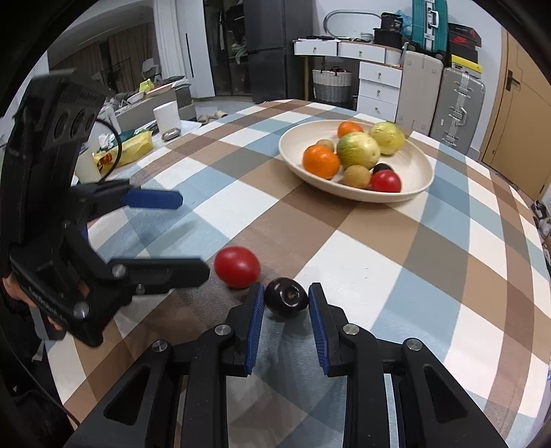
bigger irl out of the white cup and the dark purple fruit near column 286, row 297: the white cup
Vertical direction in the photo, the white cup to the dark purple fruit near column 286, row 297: down.
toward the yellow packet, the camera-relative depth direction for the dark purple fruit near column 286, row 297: farther
